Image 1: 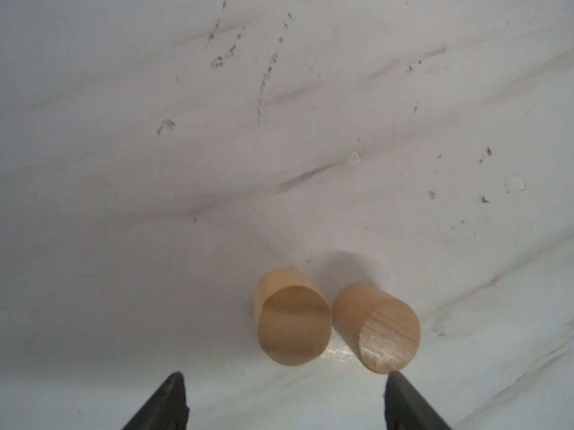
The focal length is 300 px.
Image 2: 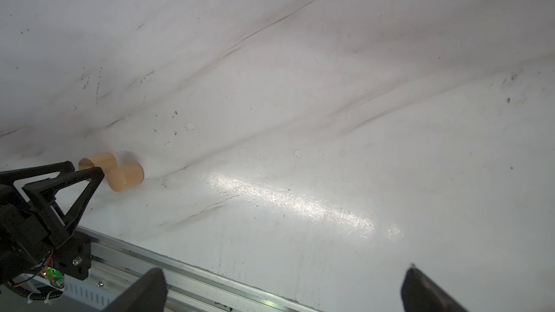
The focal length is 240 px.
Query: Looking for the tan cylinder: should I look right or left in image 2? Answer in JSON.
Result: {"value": "left"}
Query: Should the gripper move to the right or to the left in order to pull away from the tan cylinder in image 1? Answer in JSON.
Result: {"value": "left"}
